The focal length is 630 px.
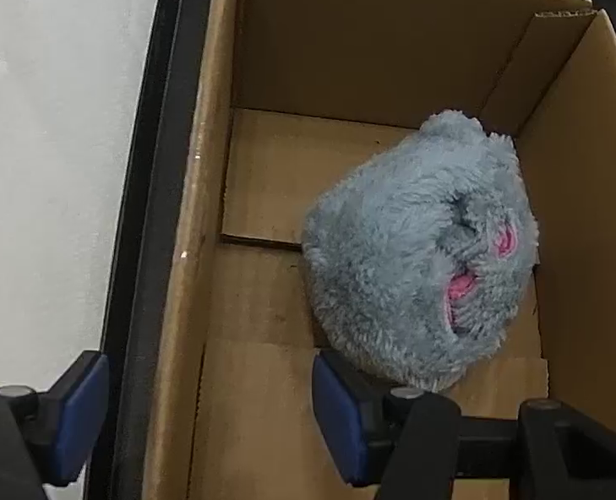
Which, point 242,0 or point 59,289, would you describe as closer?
point 242,0

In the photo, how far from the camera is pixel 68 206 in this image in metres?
0.251

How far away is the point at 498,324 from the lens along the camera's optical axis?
0.188m

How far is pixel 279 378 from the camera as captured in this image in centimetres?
21.8

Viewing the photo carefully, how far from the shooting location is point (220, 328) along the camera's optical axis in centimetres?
22.5

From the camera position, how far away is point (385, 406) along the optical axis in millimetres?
104

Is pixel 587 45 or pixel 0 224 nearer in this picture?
pixel 587 45

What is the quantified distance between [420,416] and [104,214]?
0.627 ft

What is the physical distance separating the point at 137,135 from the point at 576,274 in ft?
0.594

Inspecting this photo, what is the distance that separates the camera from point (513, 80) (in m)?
0.240

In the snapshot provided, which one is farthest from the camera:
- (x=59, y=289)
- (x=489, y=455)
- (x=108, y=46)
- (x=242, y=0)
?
(x=108, y=46)

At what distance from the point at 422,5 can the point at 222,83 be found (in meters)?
0.083

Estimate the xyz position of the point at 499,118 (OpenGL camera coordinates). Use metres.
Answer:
(0.084, 0.055, -0.260)

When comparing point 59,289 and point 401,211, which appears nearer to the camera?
point 401,211

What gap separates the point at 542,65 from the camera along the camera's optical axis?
0.758 feet

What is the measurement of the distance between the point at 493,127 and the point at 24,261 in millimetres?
207

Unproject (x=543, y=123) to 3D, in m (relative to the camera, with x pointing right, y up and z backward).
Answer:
(0.099, 0.050, -0.245)

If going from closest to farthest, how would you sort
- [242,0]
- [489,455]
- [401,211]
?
[489,455]
[401,211]
[242,0]

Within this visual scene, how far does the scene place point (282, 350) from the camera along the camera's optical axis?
0.222 meters

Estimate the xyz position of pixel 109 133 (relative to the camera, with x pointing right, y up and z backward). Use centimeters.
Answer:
(-8.9, 5.2, -26.9)

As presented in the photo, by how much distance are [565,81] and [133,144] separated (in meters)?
0.176

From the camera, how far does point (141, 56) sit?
291 millimetres

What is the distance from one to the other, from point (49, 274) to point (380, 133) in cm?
15.0
